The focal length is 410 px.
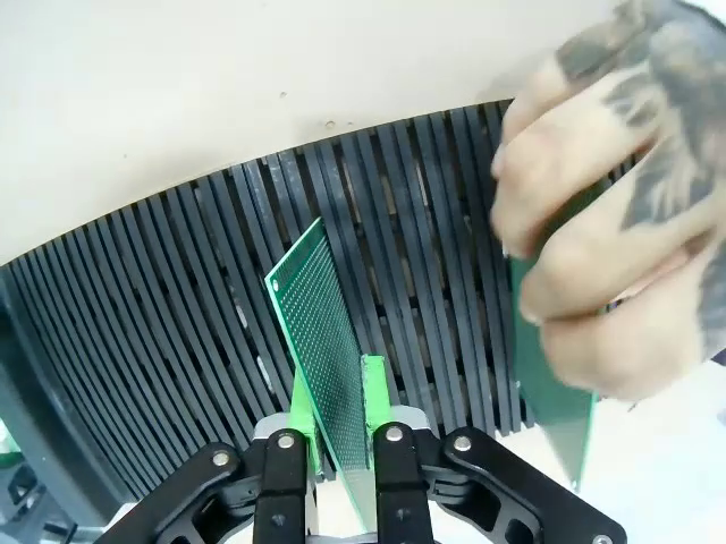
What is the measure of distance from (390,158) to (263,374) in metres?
0.122

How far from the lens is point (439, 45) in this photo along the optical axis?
172mm

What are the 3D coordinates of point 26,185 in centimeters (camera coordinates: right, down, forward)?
(-19.5, -5.5, 17.6)

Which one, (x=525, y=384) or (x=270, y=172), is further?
(x=525, y=384)

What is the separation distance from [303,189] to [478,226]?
0.261 feet

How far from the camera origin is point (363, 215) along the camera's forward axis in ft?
0.579

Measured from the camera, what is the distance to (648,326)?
0.250ft

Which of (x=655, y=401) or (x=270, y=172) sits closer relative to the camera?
(x=270, y=172)

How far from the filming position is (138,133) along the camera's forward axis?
6.90 inches

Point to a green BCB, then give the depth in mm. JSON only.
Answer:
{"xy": [319, 329], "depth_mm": 139}

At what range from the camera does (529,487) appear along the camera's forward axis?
0.266 feet

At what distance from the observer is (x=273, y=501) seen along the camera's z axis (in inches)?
3.09

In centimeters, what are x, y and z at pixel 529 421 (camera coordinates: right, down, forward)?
(9.9, 8.4, 22.3)

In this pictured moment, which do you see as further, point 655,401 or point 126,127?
point 655,401

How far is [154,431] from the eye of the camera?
0.210 metres

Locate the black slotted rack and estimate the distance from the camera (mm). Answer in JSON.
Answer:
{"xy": [160, 329], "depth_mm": 186}

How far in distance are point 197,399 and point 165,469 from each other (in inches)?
2.67

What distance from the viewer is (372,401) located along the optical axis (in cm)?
12.3

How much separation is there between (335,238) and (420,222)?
3.8 cm
